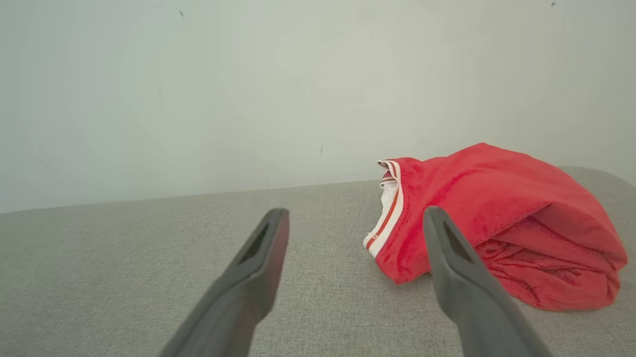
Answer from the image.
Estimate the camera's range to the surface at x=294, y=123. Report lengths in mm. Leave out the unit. 598
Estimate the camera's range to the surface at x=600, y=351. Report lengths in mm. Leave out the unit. 201
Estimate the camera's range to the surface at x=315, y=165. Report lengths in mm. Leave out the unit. 628
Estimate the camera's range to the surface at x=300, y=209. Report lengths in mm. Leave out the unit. 414
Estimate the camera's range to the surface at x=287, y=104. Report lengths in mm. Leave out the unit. 585
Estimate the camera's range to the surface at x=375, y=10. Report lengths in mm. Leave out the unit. 497
